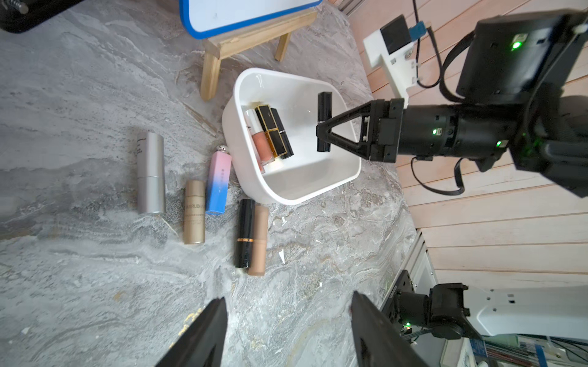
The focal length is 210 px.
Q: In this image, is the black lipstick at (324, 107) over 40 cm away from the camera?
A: No.
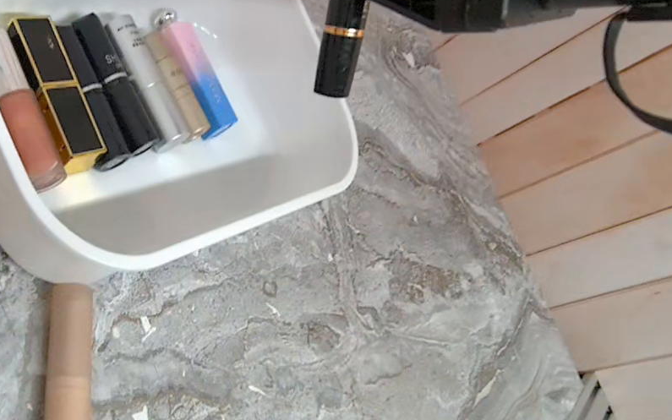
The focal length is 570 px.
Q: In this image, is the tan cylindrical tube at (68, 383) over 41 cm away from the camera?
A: No.
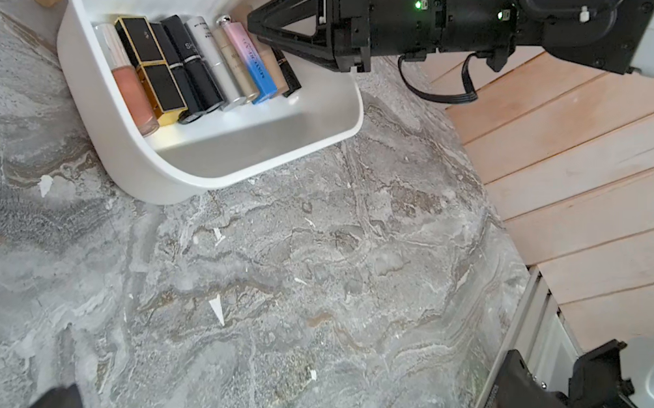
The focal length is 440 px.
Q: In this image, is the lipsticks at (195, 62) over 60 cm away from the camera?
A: No.
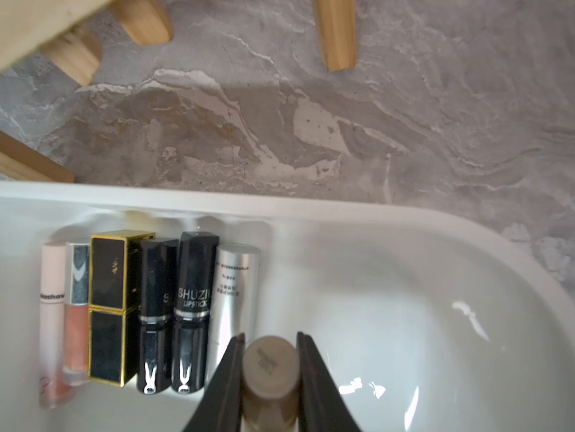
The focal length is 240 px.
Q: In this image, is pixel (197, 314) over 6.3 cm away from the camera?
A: Yes.
